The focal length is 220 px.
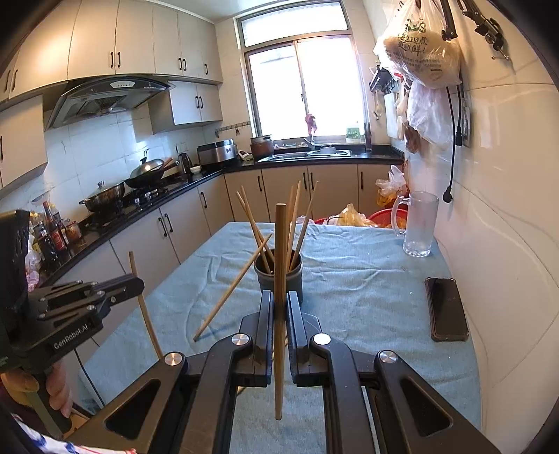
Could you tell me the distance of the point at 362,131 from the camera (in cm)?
167.3

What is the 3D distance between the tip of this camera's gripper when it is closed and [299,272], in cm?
22.3

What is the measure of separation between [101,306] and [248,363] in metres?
0.135

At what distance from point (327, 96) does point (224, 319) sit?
207.6 centimetres

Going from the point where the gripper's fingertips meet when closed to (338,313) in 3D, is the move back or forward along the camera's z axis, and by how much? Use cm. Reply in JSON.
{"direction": "forward", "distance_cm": 23.2}

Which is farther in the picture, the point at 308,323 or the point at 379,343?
the point at 379,343

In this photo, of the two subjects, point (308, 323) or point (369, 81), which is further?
point (369, 81)

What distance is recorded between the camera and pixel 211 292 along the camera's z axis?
1.497ft

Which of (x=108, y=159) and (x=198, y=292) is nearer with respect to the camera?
(x=198, y=292)

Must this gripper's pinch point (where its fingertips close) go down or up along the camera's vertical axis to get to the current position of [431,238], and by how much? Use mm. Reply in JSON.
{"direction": "up", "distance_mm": 44}

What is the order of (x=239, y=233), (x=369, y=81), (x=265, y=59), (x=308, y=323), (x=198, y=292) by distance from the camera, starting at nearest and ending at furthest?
(x=308, y=323), (x=198, y=292), (x=239, y=233), (x=369, y=81), (x=265, y=59)

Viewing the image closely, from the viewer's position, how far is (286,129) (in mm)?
1983

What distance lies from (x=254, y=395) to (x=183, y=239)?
1.281m

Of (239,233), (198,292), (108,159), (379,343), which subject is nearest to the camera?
(379,343)

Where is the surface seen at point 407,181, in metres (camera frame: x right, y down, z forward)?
(0.828, -0.372, 1.120)

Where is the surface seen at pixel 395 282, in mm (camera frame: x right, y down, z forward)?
(253, 87, 397)

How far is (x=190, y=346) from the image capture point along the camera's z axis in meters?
0.328

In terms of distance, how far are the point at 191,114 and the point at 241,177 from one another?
0.782 m

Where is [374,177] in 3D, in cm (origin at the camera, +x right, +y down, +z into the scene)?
(69.4, -44.8, 134.1)

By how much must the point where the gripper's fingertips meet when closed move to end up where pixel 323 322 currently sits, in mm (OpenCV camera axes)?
(83, 105, 221)

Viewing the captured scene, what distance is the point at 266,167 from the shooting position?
1.589m

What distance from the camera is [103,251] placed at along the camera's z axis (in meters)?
0.795

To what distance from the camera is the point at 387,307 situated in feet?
1.141

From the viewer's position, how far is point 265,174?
161.4 centimetres

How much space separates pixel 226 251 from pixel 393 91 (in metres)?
1.511

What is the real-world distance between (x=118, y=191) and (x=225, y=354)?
1.360 m

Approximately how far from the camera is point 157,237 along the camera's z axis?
1.133m
